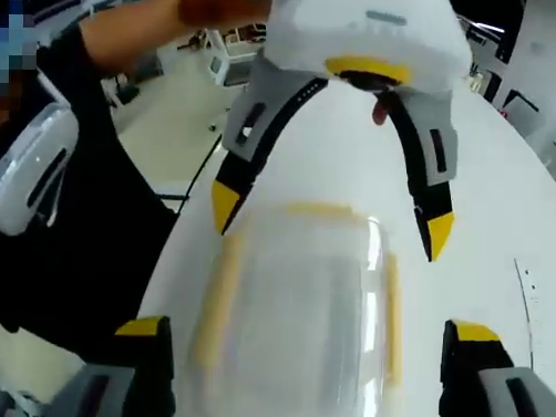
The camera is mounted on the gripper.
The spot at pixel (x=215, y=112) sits 2077 millimeters from the camera.
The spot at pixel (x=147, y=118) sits 2167 millimeters from the camera.
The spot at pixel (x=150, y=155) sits 1719 millimeters from the camera.
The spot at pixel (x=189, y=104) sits 2262 millimeters from the camera.
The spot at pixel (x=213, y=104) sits 2197 millimeters from the camera.
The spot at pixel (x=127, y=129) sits 2073 millimeters from the camera.
